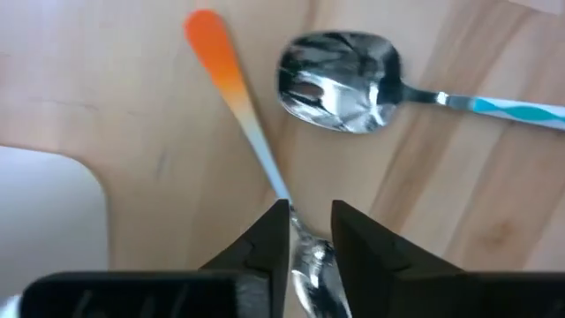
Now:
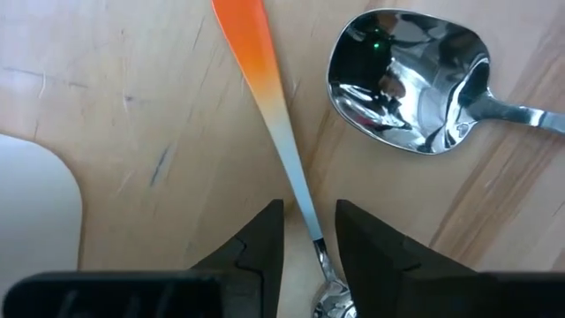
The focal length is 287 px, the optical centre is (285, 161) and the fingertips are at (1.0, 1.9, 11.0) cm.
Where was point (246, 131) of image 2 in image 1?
[225, 130]
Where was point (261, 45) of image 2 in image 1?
[227, 64]
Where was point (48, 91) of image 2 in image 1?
[69, 114]
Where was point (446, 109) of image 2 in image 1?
[368, 100]
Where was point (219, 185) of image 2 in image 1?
[210, 174]
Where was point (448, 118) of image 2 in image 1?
[371, 106]
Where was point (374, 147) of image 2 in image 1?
[323, 133]
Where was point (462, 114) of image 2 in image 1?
[382, 102]
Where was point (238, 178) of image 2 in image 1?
[224, 168]
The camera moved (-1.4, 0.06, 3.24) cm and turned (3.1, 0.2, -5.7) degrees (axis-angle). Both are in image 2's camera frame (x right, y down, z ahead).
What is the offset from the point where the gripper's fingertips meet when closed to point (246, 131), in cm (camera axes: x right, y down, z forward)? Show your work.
In image 1: (225, 130)
Lens distortion: small
Corrected for the turn = (225, 130) rotated by (-3.1, -0.2, 5.7) degrees = (227, 140)
Parallax in x = 227 − 246 = -19 px
Pixels from centre = 227 − 285 = -58 px
Depth = (focal length × move right − pixels from centre × move ahead) / parallax = (287 × (-1.4) − (-58) × 3.24) / (-19) = (-401.8 − (-187.92)) / (-19) = -213.88 / (-19) = 11.3 cm
Right of the camera = (x − centre x) × depth / focal length = (246 − 285) × 11.3 / 287 = -1.5 cm
Down from the camera = (y − centre y) × depth / focal length = (131 − 161) × 11.3 / 287 = -1.2 cm
Offset = (right, down, depth) − fingertips = (-1.5, -1.2, 11.3) − (1.0, 1.9, 11.0) = (-2.5, -3.1, 0.3) cm
If I closed now, would that point be between the fingertips? no
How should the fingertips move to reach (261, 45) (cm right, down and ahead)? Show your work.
In image 1: (227, 64)
Lens distortion: small
Corrected for the turn = (227, 64) rotated by (-3.1, -0.2, 5.7) degrees = (236, 76)
Parallax in y = 76 − 45 = 31 px
Pixels from centre = 76 − 161 = -85 px
Depth = (focal length × move down − pixels from centre × move ahead) / parallax = (287 × 0.06 − (-85) × 3.24) / 31 = (17.22 − (-275.4)) / 31 = 292.62 / 31 = 9.4 cm
Right of the camera = (x − centre x) × depth / focal length = (261 − 285) × 9.4 / 287 = -0.8 cm
Down from the camera = (y − centre y) × depth / focal length = (45 − 161) × 9.4 / 287 = -3.8 cm
Offset = (right, down, depth) − fingertips = (-0.8, -3.8, 9.4) − (1.0, 1.9, 11.0) = (-1.8, -5.7, -1.6) cm
If I closed now, would that point be between the fingertips? no
